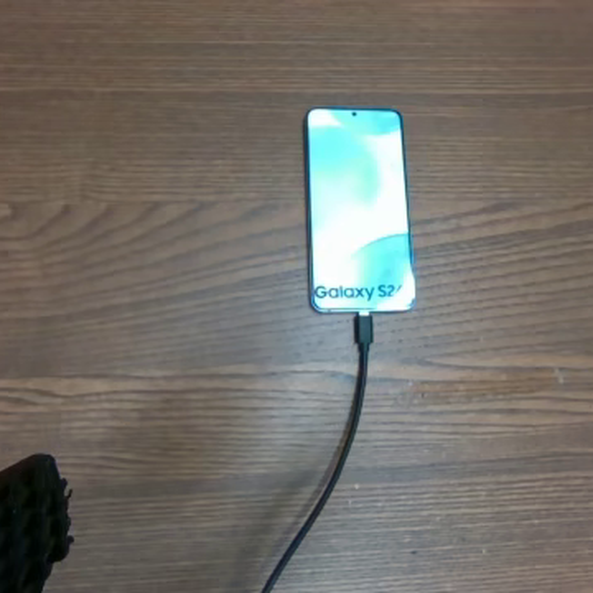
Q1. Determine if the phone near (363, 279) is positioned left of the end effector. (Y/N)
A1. N

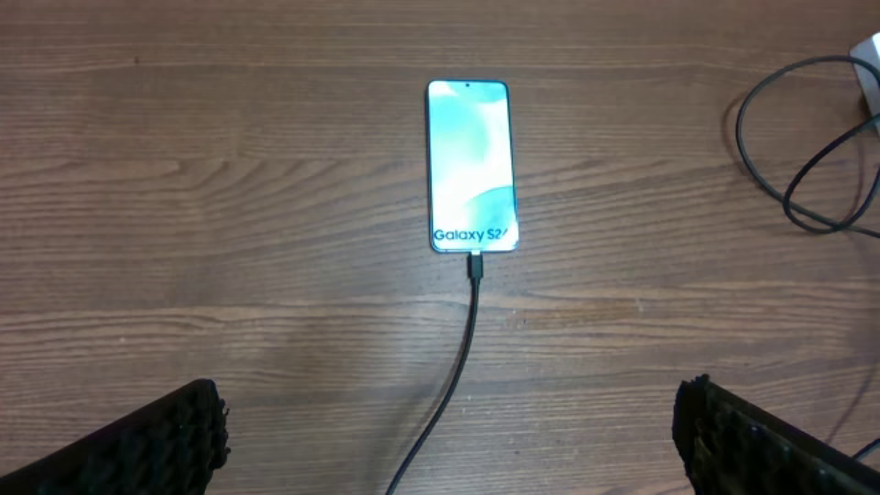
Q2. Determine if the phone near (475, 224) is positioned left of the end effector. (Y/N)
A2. N

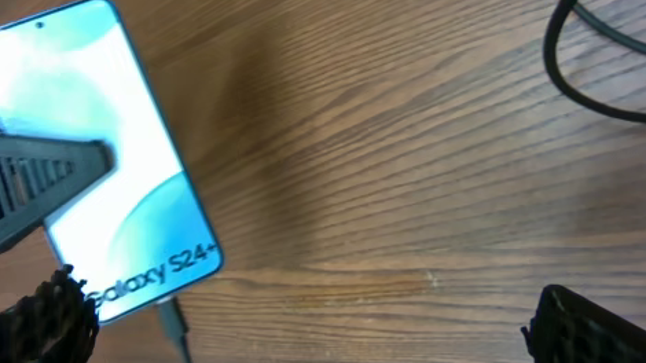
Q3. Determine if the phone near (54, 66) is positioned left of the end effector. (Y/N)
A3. Y

